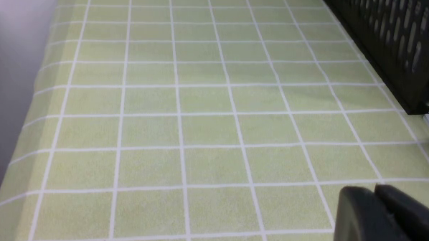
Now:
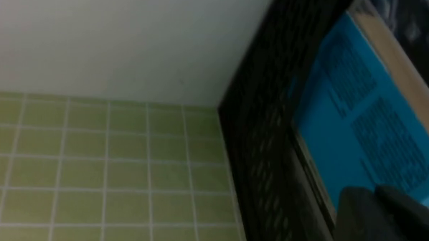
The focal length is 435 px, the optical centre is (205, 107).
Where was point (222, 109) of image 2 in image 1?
out of view
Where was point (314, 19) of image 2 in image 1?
out of view
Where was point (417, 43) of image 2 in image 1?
out of view
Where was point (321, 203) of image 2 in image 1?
out of view
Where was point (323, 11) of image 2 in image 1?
out of view
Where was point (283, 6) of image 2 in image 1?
out of view
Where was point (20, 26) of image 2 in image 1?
out of view
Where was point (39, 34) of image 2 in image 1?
out of view
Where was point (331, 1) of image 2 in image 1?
out of view
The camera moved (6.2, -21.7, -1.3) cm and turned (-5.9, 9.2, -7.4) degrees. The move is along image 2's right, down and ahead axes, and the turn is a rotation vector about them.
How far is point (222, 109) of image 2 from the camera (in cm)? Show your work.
Same point in image 1: out of view, so can't triangulate
Estimated depth ≈ 59.5 cm
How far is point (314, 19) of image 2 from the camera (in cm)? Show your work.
Same point in image 1: out of view, so can't triangulate
Estimated depth ≈ 39.3 cm
